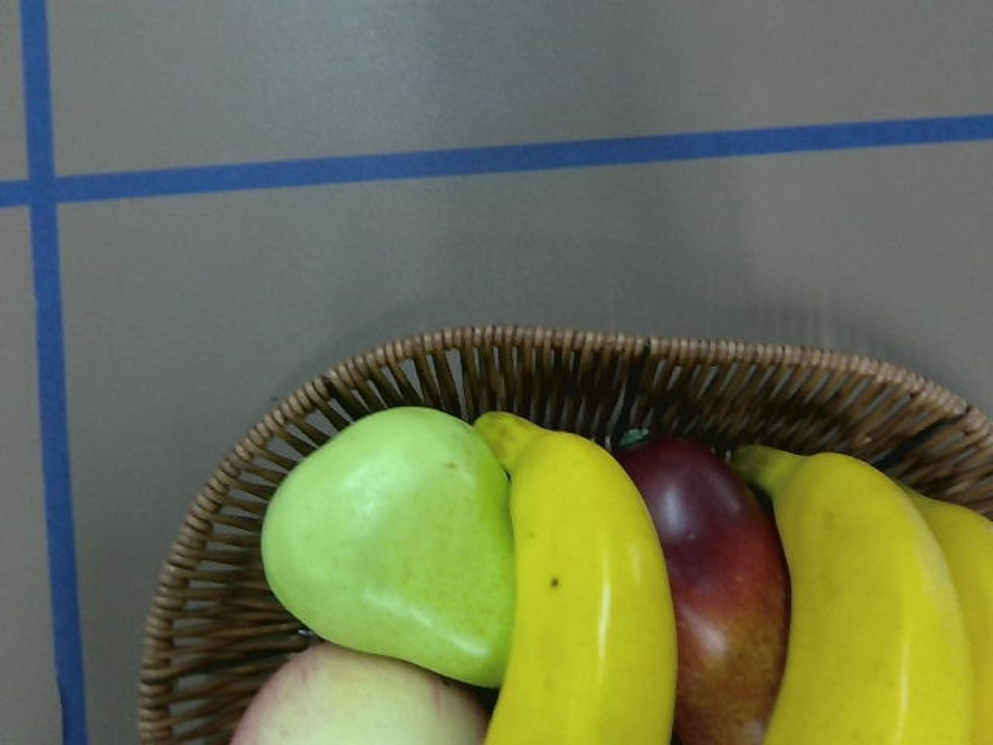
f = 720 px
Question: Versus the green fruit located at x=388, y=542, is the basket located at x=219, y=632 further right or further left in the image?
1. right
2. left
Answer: 2.

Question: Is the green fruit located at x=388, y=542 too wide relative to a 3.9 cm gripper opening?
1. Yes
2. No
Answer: 1.

